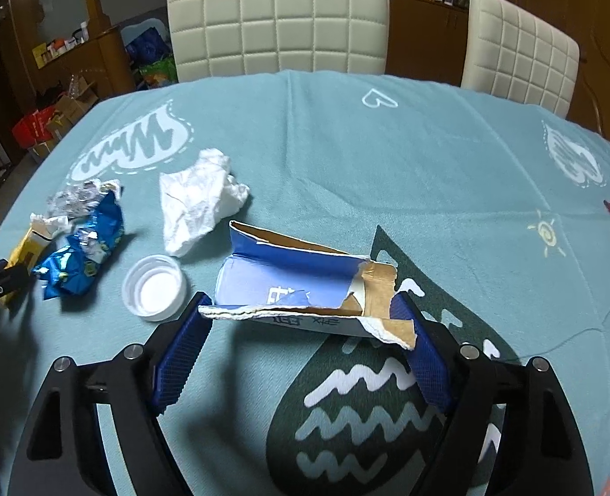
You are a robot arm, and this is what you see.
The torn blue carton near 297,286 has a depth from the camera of 11.6 cm.
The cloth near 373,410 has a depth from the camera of 11.3 cm.
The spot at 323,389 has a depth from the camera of 12.0 cm.
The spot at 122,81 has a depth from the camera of 142.5 cm.
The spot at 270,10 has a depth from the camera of 33.1 cm.
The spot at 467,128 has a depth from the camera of 25.2 cm.
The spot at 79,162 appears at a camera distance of 23.6 cm.
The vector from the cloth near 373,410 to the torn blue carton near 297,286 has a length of 7.3 cm.
